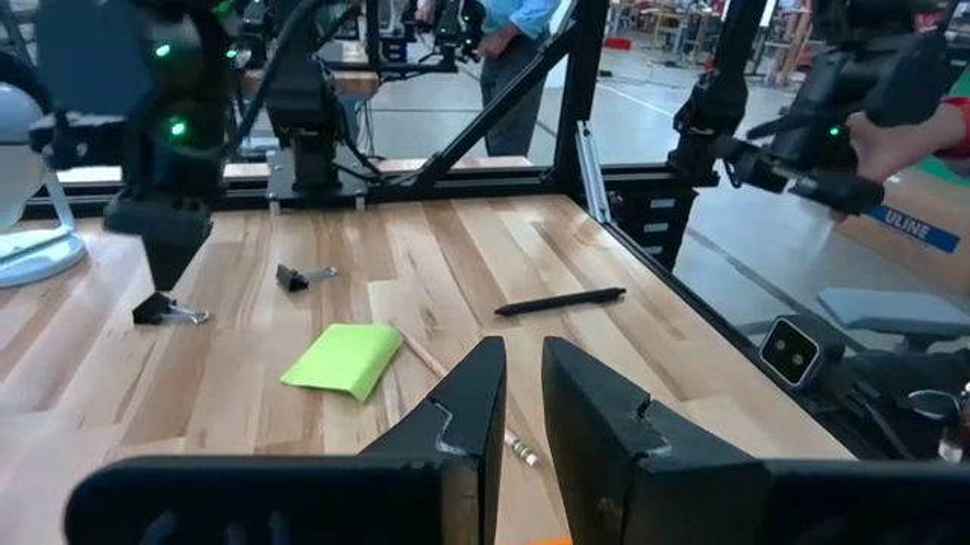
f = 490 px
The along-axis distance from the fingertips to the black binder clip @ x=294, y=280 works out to 35.6 centimetres.
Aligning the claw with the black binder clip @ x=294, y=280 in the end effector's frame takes 20.2 centimetres left and 11.4 centimetres down.
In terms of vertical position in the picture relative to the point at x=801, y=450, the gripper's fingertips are further up.
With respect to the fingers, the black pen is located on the right.
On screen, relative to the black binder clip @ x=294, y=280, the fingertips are lower.
